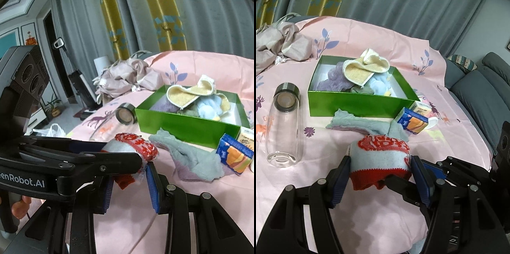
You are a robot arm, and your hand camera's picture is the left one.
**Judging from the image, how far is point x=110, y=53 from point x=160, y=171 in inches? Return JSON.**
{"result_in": 50.5}

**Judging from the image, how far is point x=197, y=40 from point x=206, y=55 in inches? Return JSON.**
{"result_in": 17.1}

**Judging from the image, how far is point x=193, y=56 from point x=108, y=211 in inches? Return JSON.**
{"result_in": 26.3}

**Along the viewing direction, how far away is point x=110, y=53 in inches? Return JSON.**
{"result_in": 43.8}

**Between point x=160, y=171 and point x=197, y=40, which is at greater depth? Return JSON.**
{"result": "point x=197, y=40"}

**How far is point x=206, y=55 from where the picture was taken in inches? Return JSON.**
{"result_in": 16.3}

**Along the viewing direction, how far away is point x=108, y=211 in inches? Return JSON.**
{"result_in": 6.1}

